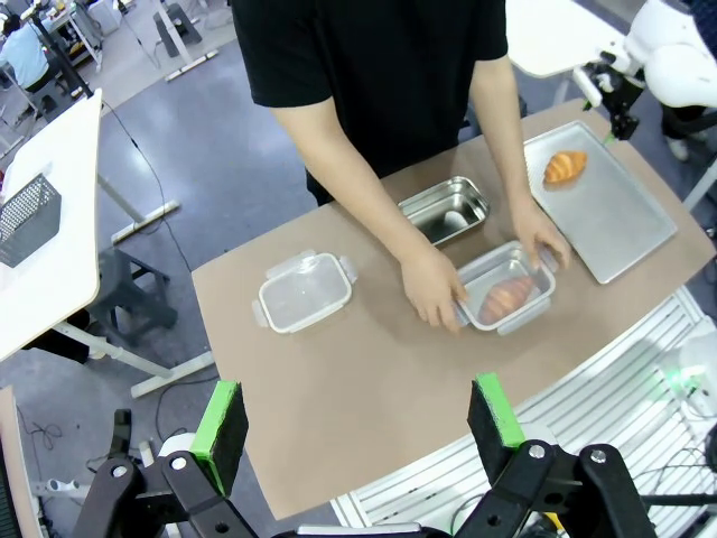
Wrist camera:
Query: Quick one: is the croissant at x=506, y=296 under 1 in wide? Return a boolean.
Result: False
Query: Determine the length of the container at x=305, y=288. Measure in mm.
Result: 231 mm.
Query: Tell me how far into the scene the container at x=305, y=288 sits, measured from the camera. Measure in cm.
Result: 86.2 cm.
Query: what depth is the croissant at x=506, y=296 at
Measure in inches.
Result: 29.2 in.
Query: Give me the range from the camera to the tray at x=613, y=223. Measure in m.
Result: 0.820 m.
